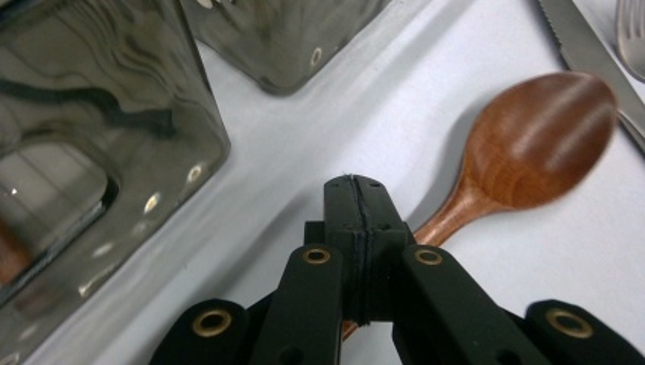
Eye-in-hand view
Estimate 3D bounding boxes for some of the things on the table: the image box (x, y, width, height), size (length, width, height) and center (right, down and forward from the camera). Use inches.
- brown wooden spoon: [414, 71, 204, 175], [3.5, 1.6, 0.7], [2.7, -0.3, 4.7] in

